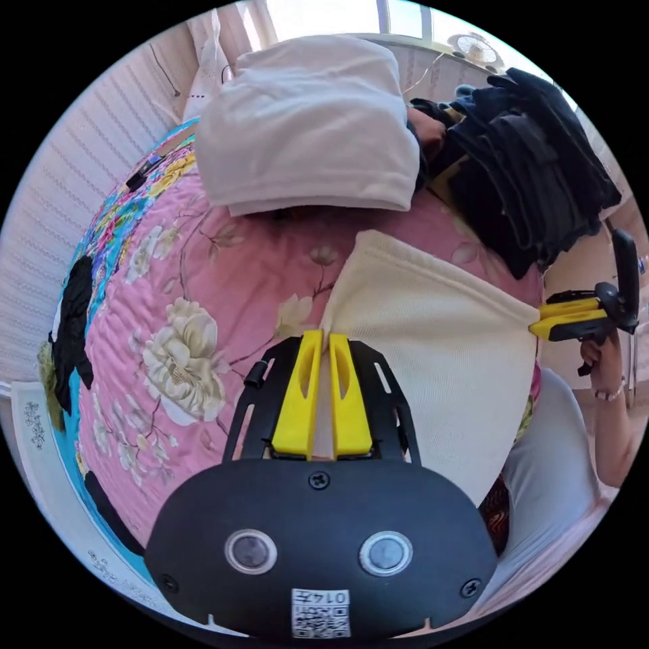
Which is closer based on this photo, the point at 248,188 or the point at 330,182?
the point at 330,182

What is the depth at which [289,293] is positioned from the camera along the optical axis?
203 mm

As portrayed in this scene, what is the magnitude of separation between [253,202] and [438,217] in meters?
0.23

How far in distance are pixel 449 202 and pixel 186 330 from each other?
40.8cm

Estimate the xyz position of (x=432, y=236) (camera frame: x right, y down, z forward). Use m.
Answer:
(0.132, -0.118, 0.200)

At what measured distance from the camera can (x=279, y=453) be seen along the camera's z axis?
0.06m

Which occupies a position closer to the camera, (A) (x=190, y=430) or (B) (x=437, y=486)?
(B) (x=437, y=486)

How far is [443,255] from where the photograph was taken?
194 mm

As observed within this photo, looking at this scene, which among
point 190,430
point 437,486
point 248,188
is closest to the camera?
point 437,486

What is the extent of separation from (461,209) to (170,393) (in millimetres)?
487

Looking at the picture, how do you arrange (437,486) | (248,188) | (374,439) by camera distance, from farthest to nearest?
(248,188), (374,439), (437,486)

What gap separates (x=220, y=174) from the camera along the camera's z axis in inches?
5.62

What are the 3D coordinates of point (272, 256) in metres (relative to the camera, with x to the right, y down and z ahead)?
(-0.065, -0.091, 0.217)

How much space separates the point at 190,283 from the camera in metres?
0.22

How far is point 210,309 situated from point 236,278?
51 mm

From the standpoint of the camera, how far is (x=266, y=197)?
0.15 m

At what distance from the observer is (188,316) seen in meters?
0.21

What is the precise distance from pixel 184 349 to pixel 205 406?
8.0 centimetres

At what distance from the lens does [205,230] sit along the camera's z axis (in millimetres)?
235

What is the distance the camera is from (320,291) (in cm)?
19.9

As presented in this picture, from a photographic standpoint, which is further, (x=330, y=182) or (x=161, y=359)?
(x=161, y=359)

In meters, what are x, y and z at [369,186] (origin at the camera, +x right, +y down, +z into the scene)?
(0.030, -0.103, 0.110)

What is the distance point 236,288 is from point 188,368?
4.80 inches
